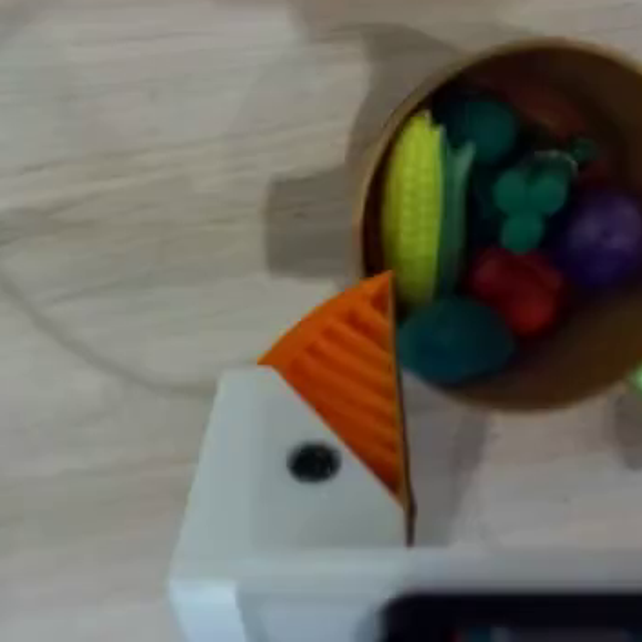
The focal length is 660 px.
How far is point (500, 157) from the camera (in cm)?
27.1
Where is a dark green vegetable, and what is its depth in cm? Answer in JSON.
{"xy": [455, 338], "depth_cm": 27.5}
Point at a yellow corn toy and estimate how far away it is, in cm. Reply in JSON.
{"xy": [416, 186], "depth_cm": 24.5}
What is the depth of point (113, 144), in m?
0.314
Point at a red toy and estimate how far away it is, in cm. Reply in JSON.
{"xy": [515, 283], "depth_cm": 28.6}
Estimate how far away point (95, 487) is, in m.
0.347
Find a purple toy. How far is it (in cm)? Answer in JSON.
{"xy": [606, 232], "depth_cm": 26.0}
